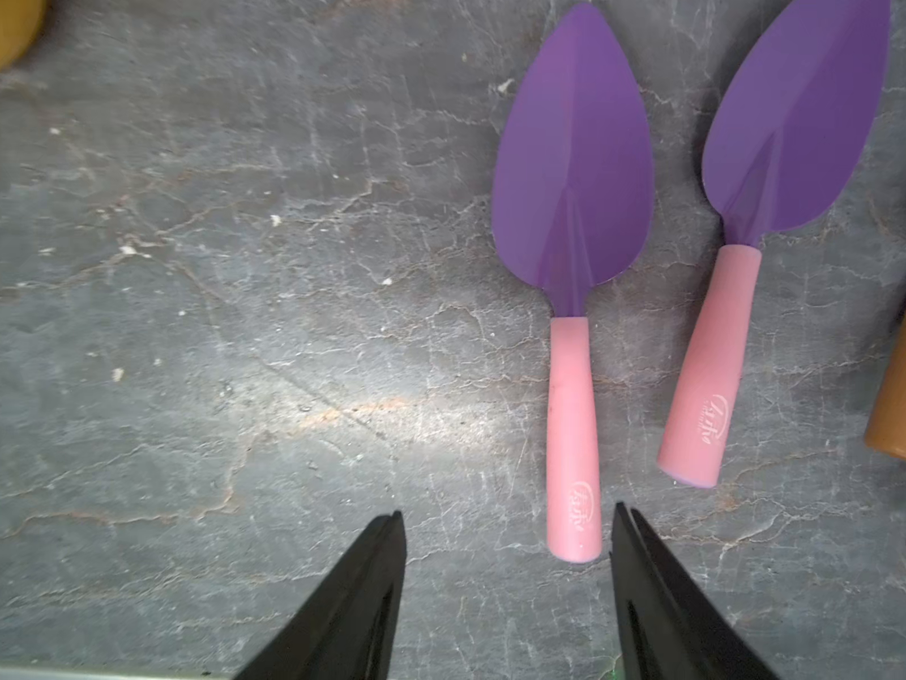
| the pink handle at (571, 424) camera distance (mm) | 170 |
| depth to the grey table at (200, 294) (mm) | 172 |
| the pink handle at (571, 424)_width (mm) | 22 |
